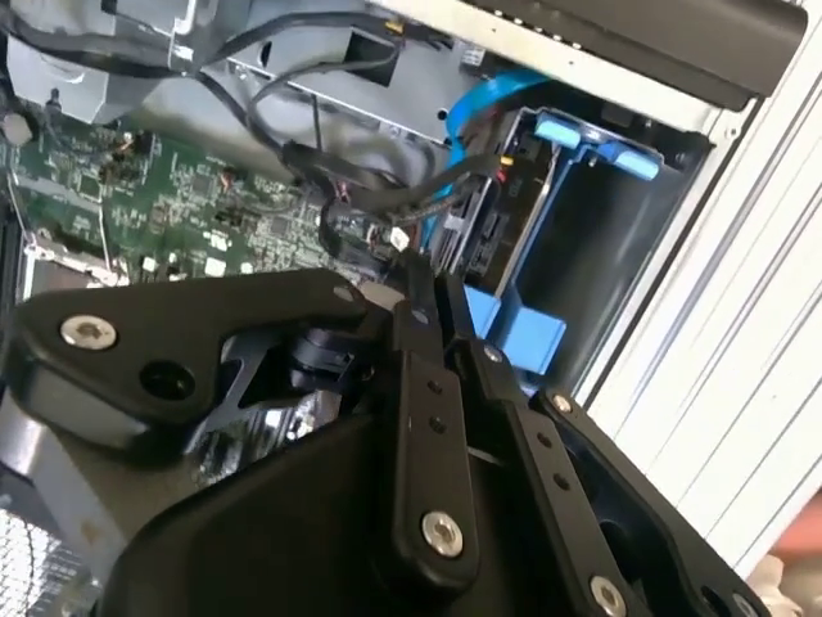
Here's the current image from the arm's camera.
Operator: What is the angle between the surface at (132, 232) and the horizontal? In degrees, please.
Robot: 4
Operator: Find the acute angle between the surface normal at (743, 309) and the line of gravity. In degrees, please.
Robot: 0
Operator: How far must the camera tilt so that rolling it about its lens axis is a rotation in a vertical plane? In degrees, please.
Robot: 69
